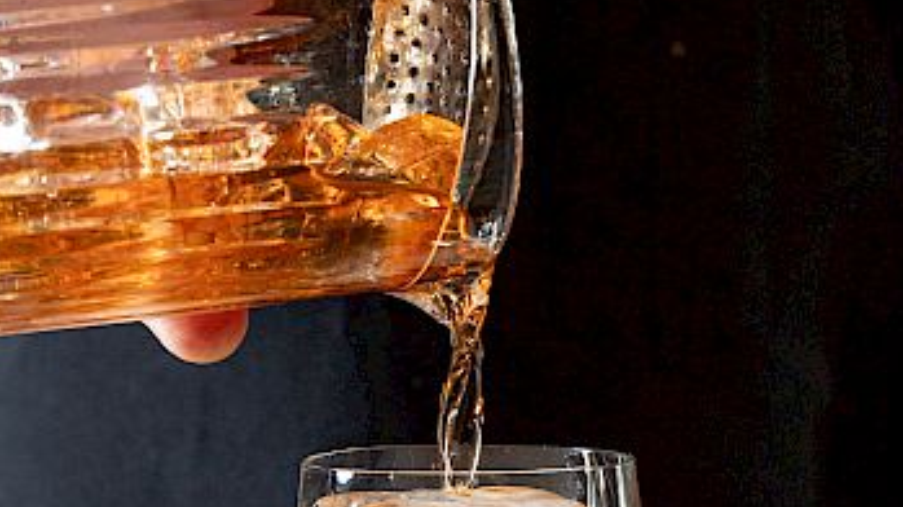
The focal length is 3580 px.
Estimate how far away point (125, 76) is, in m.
0.822
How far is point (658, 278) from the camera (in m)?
1.204
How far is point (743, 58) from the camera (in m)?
1.217
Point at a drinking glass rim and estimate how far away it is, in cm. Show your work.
Position in the image: (487, 461)
Edge pixels: (301, 461), (635, 459)
Span in the image = √((635 − 301)² + (461 − 459)²) = 334 px
True span ≈ 8.6 cm
Distance = focal length × true span / span in the image = 3580 × 8.6 / 334 = 92.2 cm
